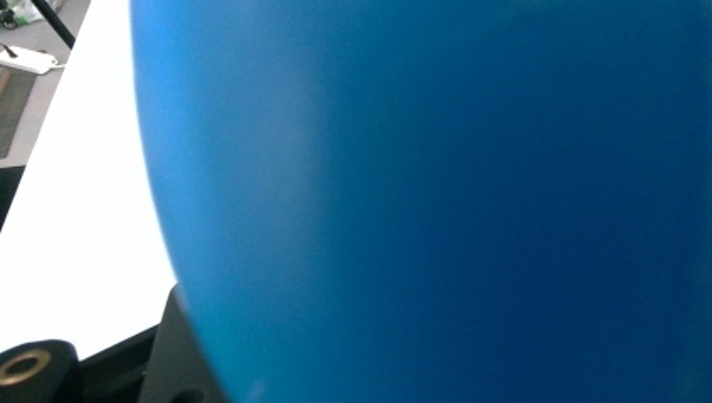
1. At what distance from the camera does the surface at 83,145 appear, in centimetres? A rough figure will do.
approx. 23cm
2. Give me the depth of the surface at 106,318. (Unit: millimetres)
approx. 167mm
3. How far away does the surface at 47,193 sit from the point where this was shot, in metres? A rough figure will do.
approx. 0.21m
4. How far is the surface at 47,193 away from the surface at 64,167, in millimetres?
approx. 21mm
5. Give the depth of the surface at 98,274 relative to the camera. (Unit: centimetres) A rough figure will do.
approx. 18cm
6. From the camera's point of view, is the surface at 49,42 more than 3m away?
nope
